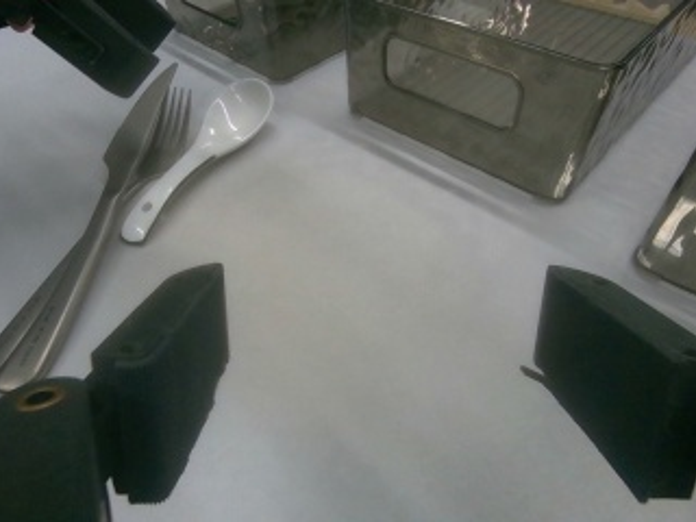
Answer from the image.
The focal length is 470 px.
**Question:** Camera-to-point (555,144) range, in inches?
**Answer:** 8.9

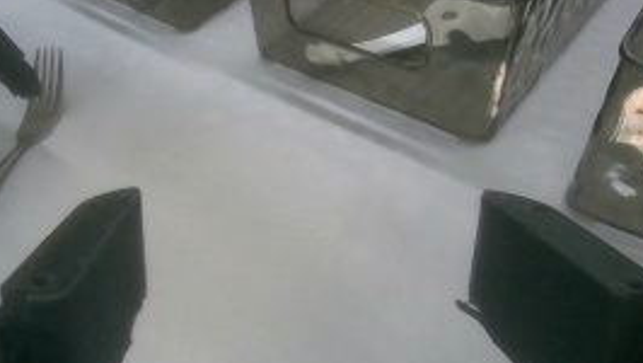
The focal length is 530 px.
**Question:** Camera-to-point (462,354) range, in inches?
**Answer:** 7.7

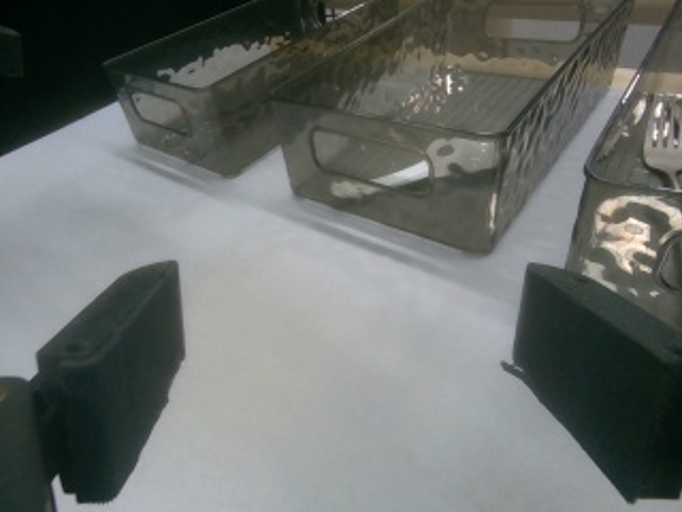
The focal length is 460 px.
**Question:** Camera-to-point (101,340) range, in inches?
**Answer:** 2.6

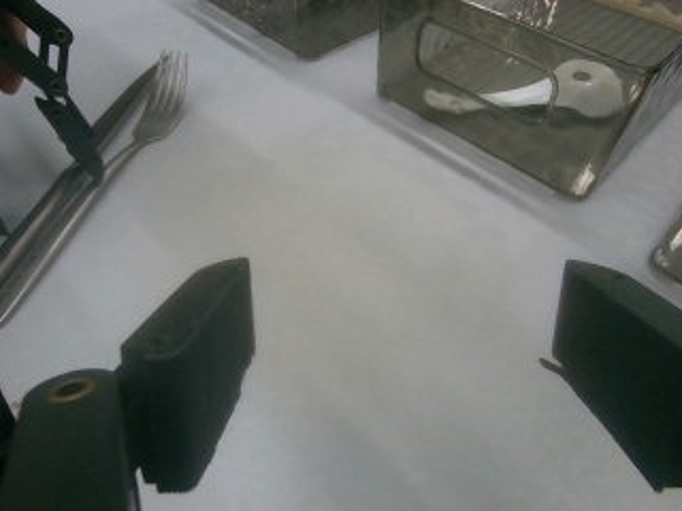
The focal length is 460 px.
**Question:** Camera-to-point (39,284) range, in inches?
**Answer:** 8.4

